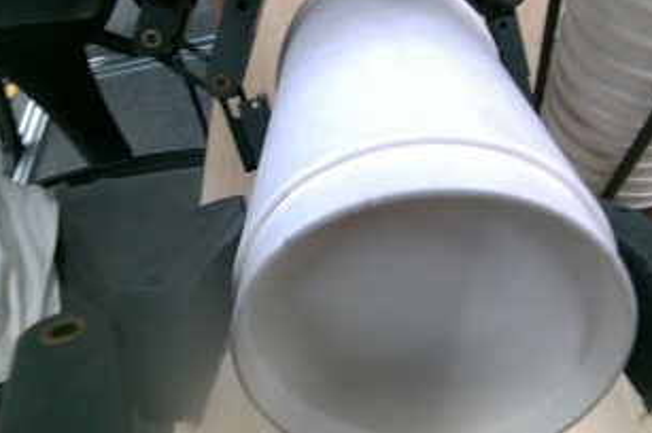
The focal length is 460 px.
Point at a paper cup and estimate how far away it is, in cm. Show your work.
Position in the image: (434, 317)
Endpoints: (251, 210), (599, 210)
Size in the image = 599 - 251 = 348 px
Real size: about 5.4 cm
Distance from the camera = focal length * real size / size in the image = 460 * 5.4 / 348 = 7.1 cm
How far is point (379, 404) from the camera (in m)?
0.08
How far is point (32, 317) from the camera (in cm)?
32.9
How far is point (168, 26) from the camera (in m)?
0.16
